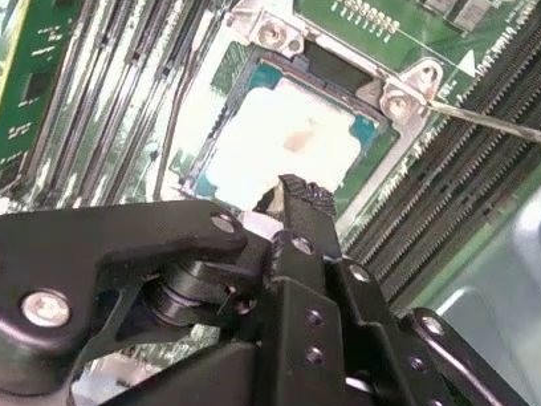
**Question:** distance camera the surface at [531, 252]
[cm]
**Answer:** 19.0

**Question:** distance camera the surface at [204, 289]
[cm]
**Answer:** 10.6

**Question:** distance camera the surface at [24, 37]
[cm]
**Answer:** 13.8

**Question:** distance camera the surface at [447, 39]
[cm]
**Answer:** 16.9

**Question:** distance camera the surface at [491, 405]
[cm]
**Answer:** 10.0

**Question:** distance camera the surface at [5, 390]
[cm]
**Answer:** 6.4

